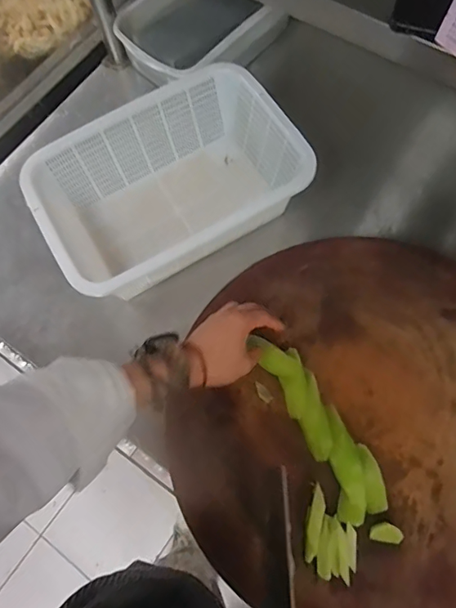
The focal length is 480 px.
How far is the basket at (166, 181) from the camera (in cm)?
74.2
